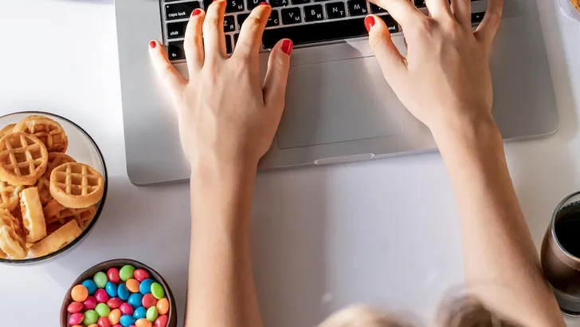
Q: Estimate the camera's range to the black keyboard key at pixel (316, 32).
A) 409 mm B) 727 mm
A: B
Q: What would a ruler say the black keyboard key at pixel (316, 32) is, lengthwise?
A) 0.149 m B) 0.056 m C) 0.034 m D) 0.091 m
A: D
